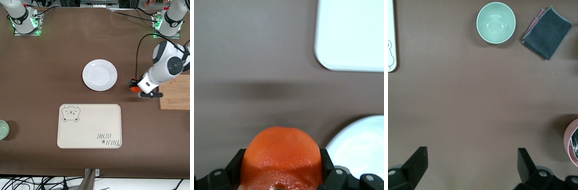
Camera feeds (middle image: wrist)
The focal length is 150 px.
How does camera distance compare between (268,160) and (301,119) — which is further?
(301,119)

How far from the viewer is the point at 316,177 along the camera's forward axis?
0.394 ft

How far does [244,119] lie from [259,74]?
0.081 meters

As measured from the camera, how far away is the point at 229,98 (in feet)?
0.829

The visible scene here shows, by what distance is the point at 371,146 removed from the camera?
0.329 metres

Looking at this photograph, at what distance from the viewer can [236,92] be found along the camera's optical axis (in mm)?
253

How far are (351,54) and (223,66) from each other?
8.69 inches

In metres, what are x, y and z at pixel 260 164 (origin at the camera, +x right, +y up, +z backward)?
(-0.022, -0.053, -0.118)

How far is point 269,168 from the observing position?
0.378 feet

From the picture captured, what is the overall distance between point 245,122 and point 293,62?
0.133 metres

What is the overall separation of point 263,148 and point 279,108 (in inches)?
5.95

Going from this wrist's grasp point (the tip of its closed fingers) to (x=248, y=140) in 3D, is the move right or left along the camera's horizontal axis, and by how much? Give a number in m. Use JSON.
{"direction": "left", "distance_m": 0.066}

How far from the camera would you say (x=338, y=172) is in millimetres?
109

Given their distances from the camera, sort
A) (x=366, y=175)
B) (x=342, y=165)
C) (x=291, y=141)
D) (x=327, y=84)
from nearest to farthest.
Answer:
(x=366, y=175), (x=291, y=141), (x=327, y=84), (x=342, y=165)

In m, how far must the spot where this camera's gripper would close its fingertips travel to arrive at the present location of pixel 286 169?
0.051

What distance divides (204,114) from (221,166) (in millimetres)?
101

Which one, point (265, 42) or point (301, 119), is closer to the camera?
point (265, 42)

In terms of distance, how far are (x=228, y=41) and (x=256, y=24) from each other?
0.165 ft

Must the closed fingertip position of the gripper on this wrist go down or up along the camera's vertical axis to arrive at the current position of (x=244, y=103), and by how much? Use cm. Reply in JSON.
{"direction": "up", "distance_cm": 4.9}

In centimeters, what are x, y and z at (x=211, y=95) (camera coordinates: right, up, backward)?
(-12.4, 0.0, -24.6)

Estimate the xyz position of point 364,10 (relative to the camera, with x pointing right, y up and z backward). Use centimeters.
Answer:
(13.0, 14.6, -26.2)

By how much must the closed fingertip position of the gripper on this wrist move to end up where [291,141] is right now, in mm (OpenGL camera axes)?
(9, 25, 36)

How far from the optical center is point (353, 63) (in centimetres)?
28.1

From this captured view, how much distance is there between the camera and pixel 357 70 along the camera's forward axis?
0.287 metres

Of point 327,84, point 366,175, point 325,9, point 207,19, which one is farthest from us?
point 327,84

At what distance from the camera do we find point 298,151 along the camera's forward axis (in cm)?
12.3

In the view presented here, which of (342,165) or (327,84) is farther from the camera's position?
(342,165)
